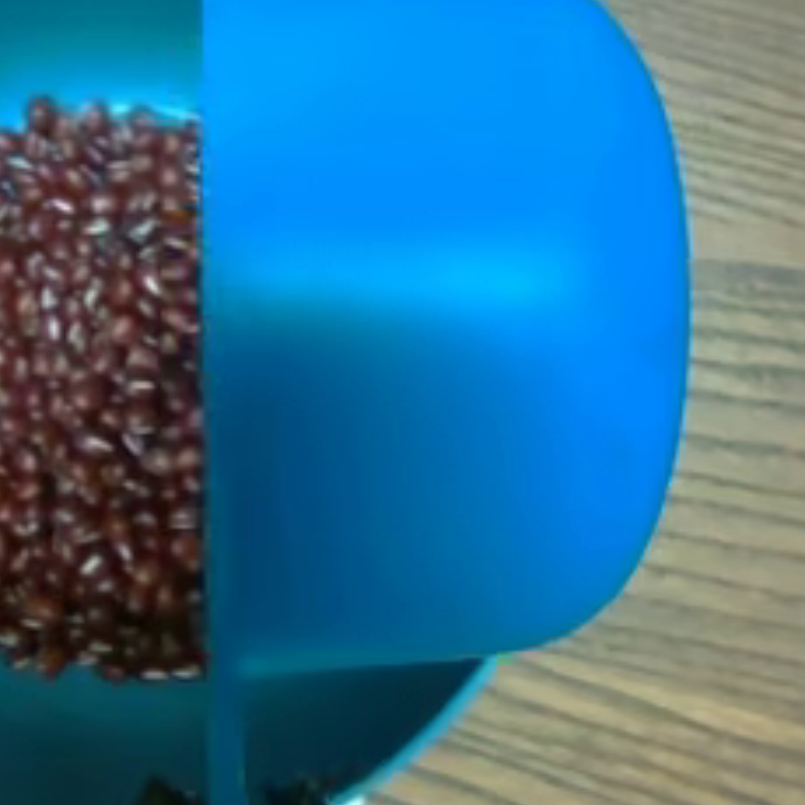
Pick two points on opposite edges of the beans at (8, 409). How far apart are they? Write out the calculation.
Actual span ≈ 11.3 cm
Opposite edges: (5, 128), (12, 663)
Apparent span = √((12 − 5)² + (663 − 128)²) = 535 px
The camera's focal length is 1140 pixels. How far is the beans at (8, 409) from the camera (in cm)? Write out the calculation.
Depth = focal length × actual span ÷ apparent span = 1140 × 11.3 ÷ 535 = 24.1 cm
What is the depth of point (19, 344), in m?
0.23
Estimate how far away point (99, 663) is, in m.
0.24
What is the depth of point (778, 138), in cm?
28.7
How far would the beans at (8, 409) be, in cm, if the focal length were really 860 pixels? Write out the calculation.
Depth = focal length × actual span ÷ apparent span = 860 × 11.3 ÷ 535 = 18.2 cm
